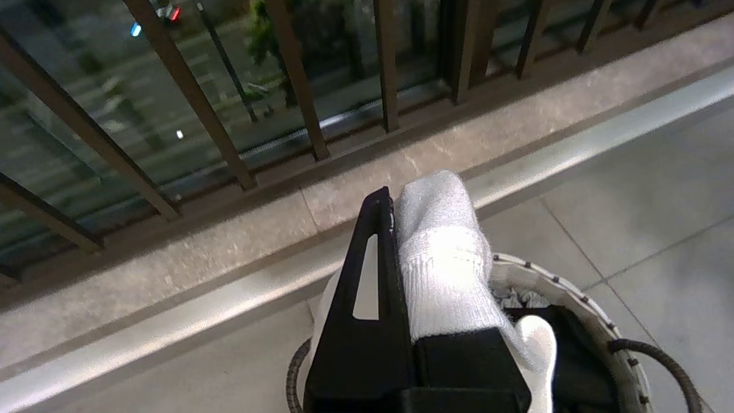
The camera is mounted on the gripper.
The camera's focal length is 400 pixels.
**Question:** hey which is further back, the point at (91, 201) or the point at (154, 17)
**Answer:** The point at (91, 201)

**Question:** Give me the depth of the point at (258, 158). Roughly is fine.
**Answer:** 0.65 m

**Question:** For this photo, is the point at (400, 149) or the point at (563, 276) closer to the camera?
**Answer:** The point at (400, 149)

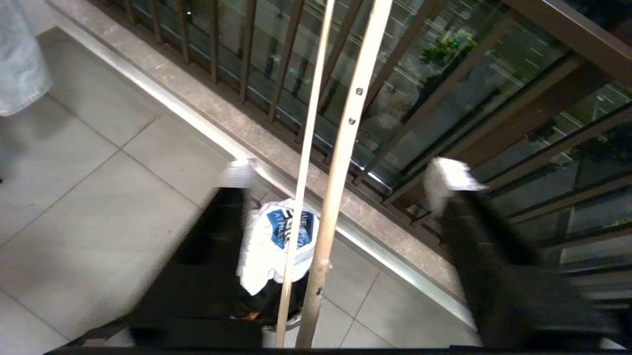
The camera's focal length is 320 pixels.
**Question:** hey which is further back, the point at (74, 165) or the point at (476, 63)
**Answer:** The point at (74, 165)

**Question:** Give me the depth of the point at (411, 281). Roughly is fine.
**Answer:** 1.33 m

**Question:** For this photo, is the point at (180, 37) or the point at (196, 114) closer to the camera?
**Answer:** The point at (180, 37)

